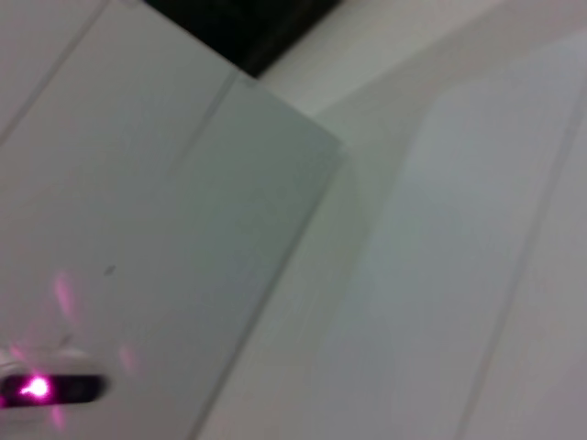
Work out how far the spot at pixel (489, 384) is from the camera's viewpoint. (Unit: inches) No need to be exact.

26

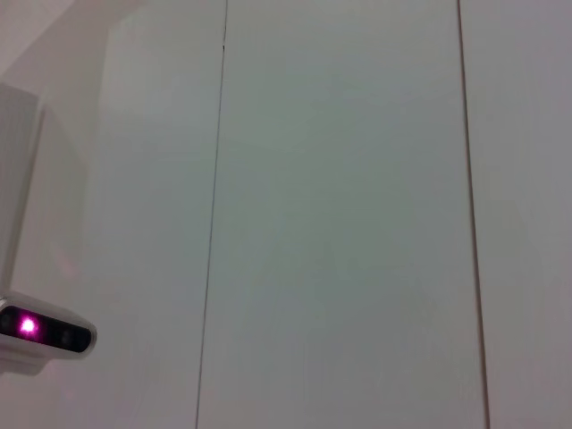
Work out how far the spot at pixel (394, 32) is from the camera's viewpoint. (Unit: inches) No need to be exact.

24

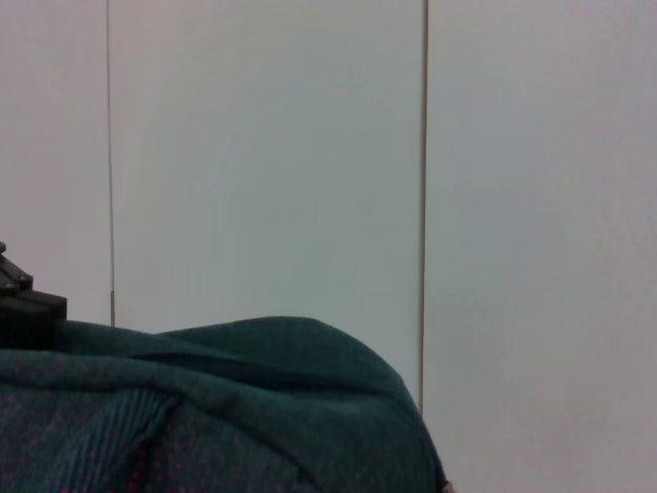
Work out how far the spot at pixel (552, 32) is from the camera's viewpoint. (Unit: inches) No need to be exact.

16

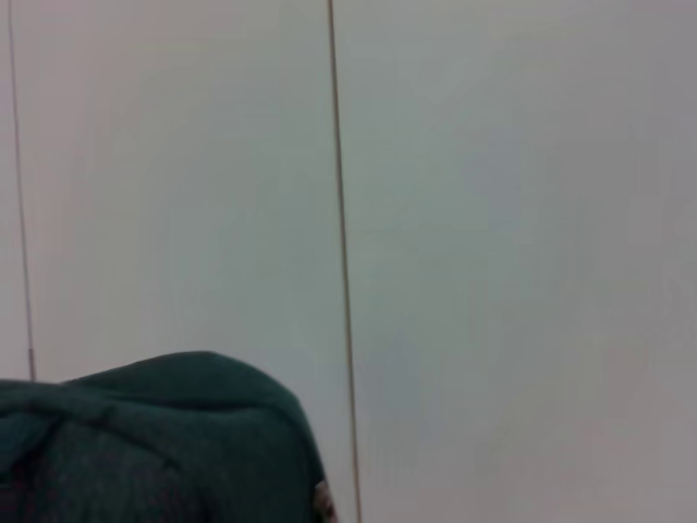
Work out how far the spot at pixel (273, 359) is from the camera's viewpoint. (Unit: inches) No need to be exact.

21

